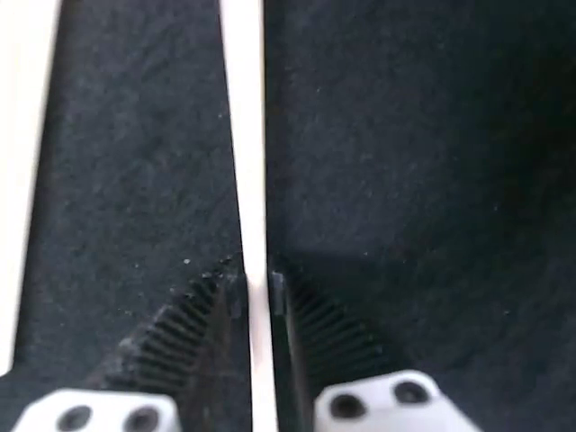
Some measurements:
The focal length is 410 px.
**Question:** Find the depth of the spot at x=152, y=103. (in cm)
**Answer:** The spot at x=152, y=103 sits about 10.7 centimeters away.

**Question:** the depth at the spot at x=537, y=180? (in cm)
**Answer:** Its depth is about 11.9 centimeters.

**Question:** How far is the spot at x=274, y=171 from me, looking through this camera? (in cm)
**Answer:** It's about 11.6 centimeters away.

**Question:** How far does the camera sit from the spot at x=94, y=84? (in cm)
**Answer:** About 10.6 centimeters.

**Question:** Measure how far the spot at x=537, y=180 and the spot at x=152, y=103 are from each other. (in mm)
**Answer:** Roughly 110 millimeters in a straight line.

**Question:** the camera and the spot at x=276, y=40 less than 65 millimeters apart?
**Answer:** no

